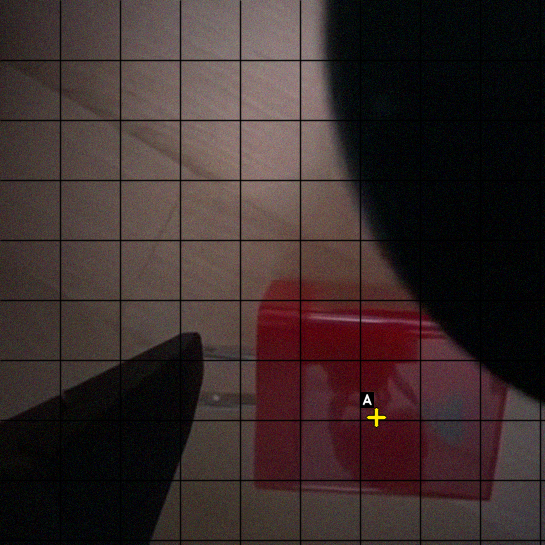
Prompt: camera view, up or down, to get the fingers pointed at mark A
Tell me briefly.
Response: Should be down.

